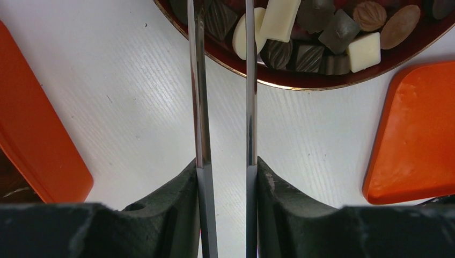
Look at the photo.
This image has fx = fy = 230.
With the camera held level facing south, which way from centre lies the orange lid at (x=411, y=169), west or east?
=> West
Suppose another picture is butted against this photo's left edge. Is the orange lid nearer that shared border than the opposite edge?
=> No
